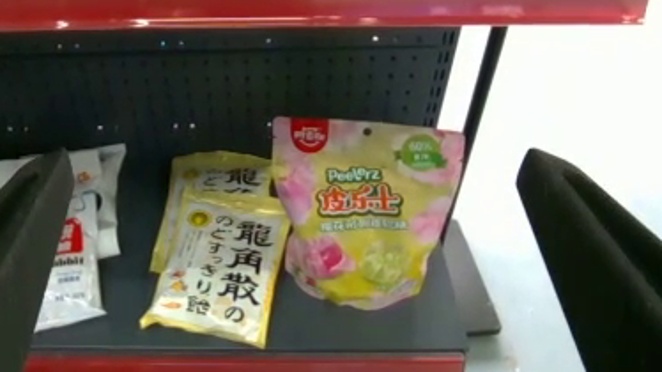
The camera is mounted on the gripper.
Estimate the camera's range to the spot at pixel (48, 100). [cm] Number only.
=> 68.6
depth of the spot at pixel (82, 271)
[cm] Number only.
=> 59.2
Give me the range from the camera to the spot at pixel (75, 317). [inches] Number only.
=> 22.6
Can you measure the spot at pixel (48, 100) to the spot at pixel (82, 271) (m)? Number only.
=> 0.237
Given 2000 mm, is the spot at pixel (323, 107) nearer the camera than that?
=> Yes
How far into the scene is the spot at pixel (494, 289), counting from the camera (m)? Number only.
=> 1.259
